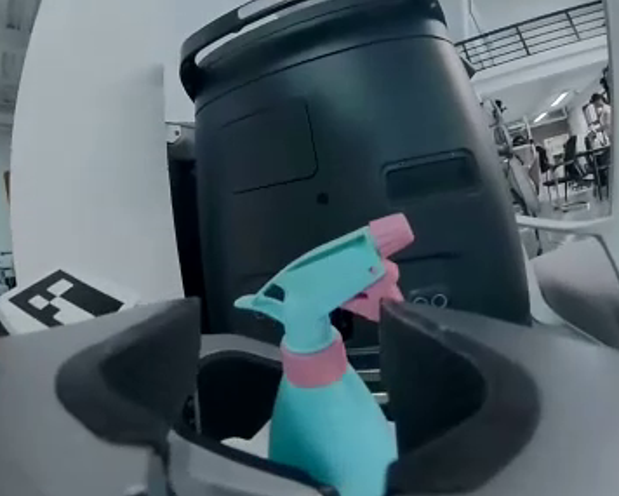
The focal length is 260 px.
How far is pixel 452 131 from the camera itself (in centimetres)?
30.6

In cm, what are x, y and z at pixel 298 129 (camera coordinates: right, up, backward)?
(-1.5, 16.7, -34.6)

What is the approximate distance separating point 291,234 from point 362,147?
157 millimetres

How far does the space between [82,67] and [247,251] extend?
389 mm

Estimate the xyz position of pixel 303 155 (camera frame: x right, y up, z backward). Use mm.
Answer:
(-7, 128, -350)

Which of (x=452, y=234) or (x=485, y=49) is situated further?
(x=485, y=49)

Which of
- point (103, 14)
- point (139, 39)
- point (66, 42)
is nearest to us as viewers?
point (66, 42)

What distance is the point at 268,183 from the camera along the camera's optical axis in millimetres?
374

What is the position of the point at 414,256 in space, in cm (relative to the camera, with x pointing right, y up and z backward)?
(13.5, -1.5, -33.6)

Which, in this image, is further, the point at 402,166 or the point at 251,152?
the point at 251,152

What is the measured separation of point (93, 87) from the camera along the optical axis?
264 mm

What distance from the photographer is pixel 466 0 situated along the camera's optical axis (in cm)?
320.9

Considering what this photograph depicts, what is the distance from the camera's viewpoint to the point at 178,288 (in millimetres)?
408

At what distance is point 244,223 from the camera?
402 mm

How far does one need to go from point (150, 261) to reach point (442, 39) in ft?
1.87

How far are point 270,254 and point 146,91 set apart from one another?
35.0cm

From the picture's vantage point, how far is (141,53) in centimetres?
31.9

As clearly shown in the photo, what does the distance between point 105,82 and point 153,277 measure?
0.32 m

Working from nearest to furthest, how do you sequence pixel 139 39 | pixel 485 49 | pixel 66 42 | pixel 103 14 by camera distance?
pixel 66 42
pixel 103 14
pixel 139 39
pixel 485 49

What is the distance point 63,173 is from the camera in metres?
0.25

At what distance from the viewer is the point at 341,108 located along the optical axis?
32.6 cm

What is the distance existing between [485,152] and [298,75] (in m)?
0.29

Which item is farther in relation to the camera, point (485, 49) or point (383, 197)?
point (485, 49)
